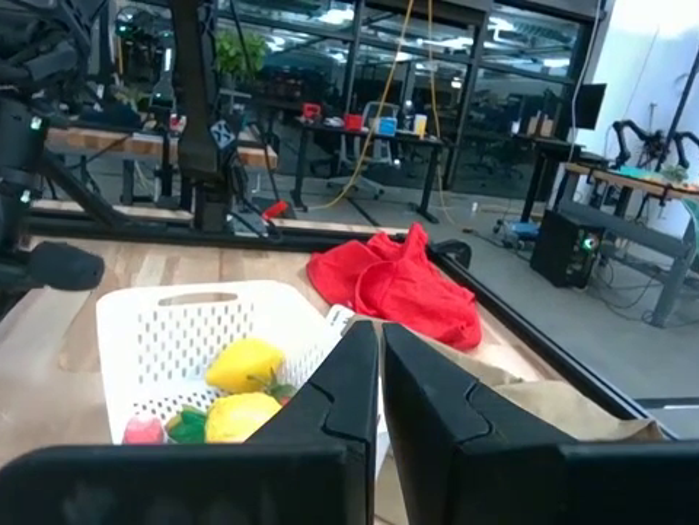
> From this vantage point, how far off is the lemon seen at (x=245, y=363)?
about 0.37m
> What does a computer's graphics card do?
It processes and produces the images shown on the computer's screen.
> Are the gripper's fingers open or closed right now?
The gripper looks closed, with its two black fingers together.
> Does the spot at pixel (x=449, y=220) fall at a range of less than 3m from the camera? Reply YES or NO.
NO
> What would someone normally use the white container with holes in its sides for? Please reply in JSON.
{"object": "white basket", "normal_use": "holding and carrying small items"}
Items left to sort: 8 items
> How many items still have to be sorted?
8 items
> Compute the depth of the spot at pixel (x=663, y=247) in camera coordinates.
about 3.28m
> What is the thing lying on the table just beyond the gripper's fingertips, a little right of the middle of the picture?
It is a crumpled piece of red cloth.
